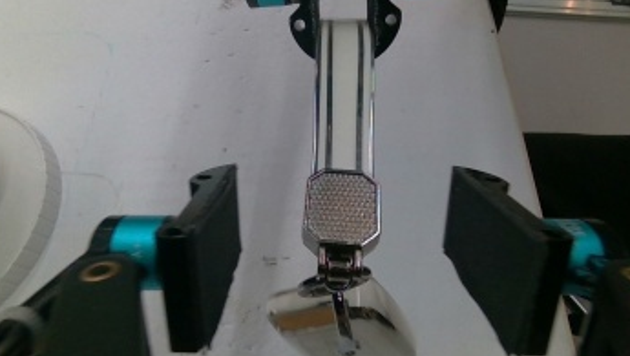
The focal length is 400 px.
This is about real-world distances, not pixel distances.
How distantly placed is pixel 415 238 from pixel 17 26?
0.37 metres

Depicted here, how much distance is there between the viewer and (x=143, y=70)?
30.3cm

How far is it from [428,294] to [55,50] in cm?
33.6

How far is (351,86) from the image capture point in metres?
0.12

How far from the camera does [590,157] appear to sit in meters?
0.37

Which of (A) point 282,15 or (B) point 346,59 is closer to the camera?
(B) point 346,59

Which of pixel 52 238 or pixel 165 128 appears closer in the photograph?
pixel 52 238

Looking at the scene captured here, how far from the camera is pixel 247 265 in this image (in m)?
0.24

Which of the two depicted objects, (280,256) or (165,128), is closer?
(280,256)

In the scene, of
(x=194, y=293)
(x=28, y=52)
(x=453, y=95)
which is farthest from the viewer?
(x=28, y=52)

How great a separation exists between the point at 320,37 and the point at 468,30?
0.773 feet

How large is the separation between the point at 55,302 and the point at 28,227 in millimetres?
219

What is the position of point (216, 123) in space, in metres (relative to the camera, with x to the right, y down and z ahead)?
(-0.070, -0.039, 0.280)

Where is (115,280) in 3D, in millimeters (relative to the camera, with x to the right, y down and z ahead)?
(-34, 17, 67)

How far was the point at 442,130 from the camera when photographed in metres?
0.27

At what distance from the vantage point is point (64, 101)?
0.958 feet

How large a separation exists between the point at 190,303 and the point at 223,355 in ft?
0.52

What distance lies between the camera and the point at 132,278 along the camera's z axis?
0.220ft

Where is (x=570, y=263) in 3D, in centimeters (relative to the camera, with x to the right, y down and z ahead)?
(5.0, 1.7, 7.8)

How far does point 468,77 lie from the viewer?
11.46 inches

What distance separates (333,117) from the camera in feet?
0.37

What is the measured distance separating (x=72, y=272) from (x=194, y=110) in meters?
0.23

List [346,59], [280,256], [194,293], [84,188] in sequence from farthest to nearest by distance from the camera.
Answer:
[84,188] > [280,256] > [346,59] > [194,293]
